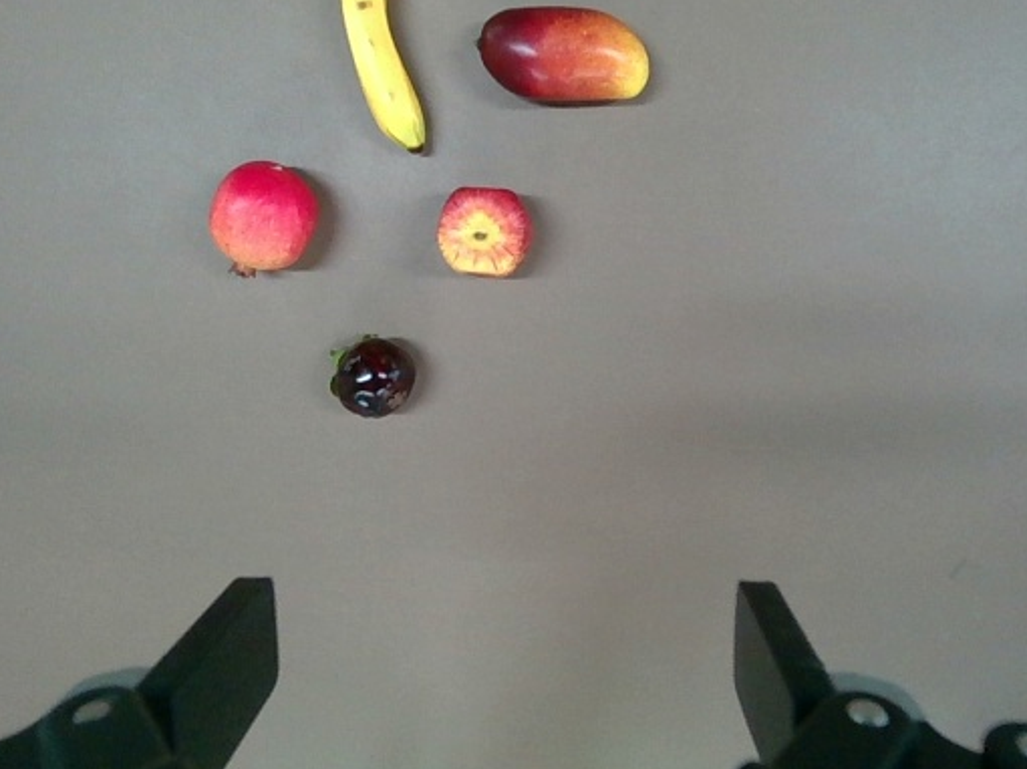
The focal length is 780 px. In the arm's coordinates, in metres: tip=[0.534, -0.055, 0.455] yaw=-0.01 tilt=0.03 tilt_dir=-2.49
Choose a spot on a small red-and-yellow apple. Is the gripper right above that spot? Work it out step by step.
Small red-and-yellow apple: pixel (482, 232)
Where the gripper would land: (555, 343)
Gap right in the picture ≈ -0.048 m
Gap up in the picture ≈ 0.088 m
Picture right, in the arm's axes = (cos(yaw), sin(yaw)) = (cos(-0.01), sin(-0.01)) = (1.000, -0.010)
Picture up, in the arm's axes = (-sin(yaw), cos(yaw)) = (0.010, 1.000)
Move = gap right × picture right + gap up × picture up = -0.048 × (1.000, -0.010) + 0.088 × (0.010, 1.000) = (-0.047, 0.088) m
New position = tip + move = (0.534, -0.055) + (-0.047, 0.088) = (0.487, 0.033) m
Length of the move = √((-0.047)² + 0.088²) = 0.100 m
Lined up (within 0.02 m)? 0.100 ≥ 0.02, so no
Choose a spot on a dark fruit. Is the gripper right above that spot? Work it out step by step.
Dark fruit: pixel (375, 373)
Where the gripper would land: (555, 343)
Gap right in the picture ≈ -0.132 m
Gap up in the picture ≈ -0.014 m
Picture right, in the arm's axes = (cos(yaw), sin(yaw)) = (cos(-0.01), sin(-0.01)) = (1.000, -0.010)
Picture up, in the arm's axes = (-sin(yaw), cos(yaw)) = (0.010, 1.000)
Move = gap right × picture right + gap up × picture up = -0.132 × (1.000, -0.010) + (-0.014) × (0.010, 1.000) = (-0.132, -0.013) m
New position = tip + move = (0.534, -0.055) + (-0.132, -0.013) = (0.402, -0.068) m
Length of the move = √((-0.132)² + (-0.013)²) = 0.133 m
Lined up (within 0.02 m)? 0.133 ≥ 0.02, so no
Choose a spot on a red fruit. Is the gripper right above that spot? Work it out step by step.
Red fruit: pixel (262, 216)
Where the gripper would land: (555, 343)
Gap right in the picture ≈ -0.201 m
Gap up in the picture ≈ 0.101 m
Picture right, in the arm's axes = (cos(yaw), sin(yaw)) = (cos(-0.01), sin(-0.01)) = (1.000, -0.010)
Picture up, in the arm's axes = (-sin(yaw), cos(yaw)) = (0.010, 1.000)
Move = gap right × picture right + gap up × picture up = -0.201 × (1.000, -0.010) + 0.101 × (0.010, 1.000) = (-0.200, 0.103) m
New position = tip + move = (0.534, -0.055) + (-0.200, 0.103) = (0.334, 0.048) m
Length of the move = √((-0.200)² + 0.103²) = 0.225 m
Lined up (within 0.02 m)? 0.225 ≥ 0.02, so no
